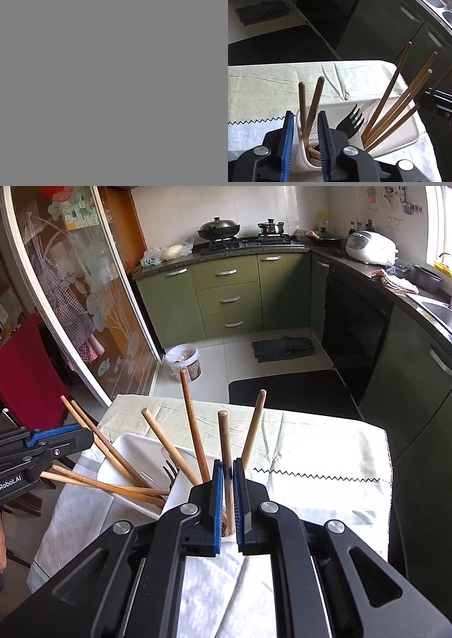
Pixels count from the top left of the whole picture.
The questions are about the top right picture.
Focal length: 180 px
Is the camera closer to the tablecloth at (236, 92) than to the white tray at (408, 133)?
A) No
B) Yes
A
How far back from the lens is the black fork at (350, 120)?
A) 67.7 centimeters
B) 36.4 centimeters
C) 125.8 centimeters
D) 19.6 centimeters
D
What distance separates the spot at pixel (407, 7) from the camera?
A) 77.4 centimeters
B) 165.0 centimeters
A
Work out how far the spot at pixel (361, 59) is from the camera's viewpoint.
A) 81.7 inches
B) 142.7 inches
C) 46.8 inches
C
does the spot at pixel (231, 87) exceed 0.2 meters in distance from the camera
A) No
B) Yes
B
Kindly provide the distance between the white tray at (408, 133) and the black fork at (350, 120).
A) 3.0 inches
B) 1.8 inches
A
